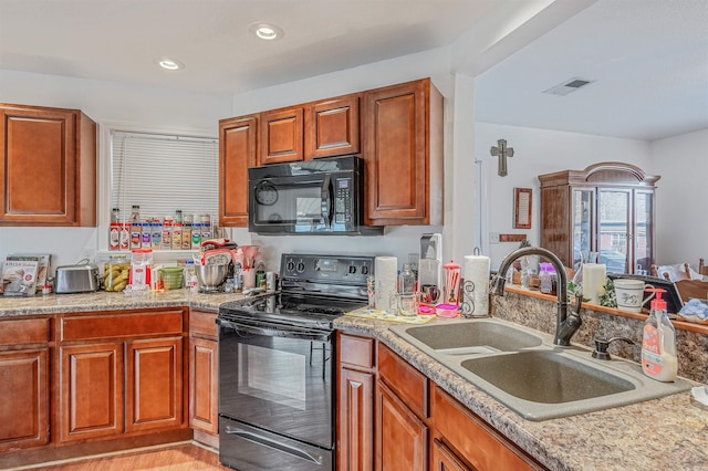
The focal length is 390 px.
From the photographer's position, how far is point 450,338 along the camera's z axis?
1708mm

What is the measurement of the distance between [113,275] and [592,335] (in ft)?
9.01

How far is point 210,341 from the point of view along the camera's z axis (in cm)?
222

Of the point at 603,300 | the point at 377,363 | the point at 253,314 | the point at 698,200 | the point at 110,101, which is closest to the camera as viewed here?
the point at 603,300

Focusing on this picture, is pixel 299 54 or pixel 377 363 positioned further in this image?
pixel 299 54

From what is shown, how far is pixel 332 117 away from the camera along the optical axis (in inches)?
89.9

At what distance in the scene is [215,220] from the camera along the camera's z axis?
301cm

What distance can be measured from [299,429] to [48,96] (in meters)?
2.76

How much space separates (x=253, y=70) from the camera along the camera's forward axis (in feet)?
8.51

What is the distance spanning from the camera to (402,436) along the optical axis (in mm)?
1450

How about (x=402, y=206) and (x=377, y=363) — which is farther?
(x=402, y=206)

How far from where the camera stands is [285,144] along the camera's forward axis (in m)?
2.45

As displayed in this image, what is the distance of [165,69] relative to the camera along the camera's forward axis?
259 centimetres

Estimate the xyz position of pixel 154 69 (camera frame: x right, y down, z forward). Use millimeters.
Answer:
(-1318, -1099, 2590)

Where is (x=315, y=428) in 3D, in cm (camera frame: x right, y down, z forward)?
(-18, 91, 185)

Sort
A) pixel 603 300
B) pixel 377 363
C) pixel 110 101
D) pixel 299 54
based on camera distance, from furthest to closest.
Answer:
1. pixel 110 101
2. pixel 299 54
3. pixel 377 363
4. pixel 603 300

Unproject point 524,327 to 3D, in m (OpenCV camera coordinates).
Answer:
(0.71, 0.38, 1.63)

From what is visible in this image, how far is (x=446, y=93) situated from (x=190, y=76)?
174 cm

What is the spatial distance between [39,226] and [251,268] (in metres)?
1.36

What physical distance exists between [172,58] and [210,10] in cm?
68

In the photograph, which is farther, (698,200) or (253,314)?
(698,200)

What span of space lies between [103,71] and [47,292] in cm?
150

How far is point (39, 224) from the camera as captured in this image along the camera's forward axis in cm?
246
